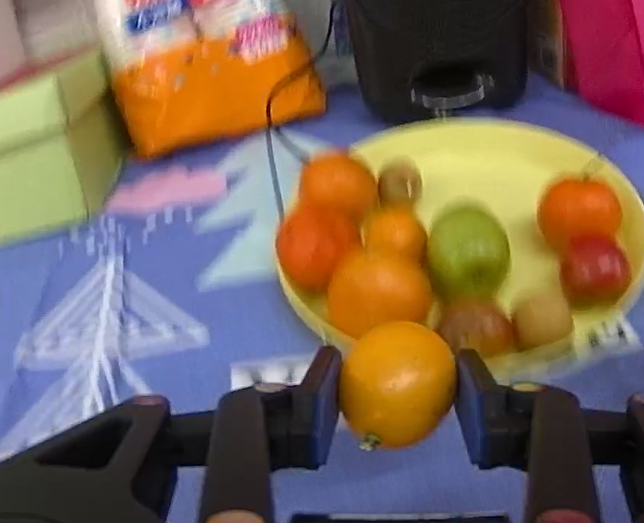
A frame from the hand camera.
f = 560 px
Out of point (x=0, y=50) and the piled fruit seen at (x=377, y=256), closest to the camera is the piled fruit seen at (x=377, y=256).
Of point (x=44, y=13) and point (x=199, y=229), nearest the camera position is point (x=199, y=229).
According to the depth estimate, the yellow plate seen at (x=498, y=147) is 34 cm from the camera.
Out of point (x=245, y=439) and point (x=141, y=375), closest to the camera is point (x=245, y=439).
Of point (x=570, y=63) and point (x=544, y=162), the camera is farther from point (x=570, y=63).
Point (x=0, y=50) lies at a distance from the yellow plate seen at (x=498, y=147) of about 39 cm.
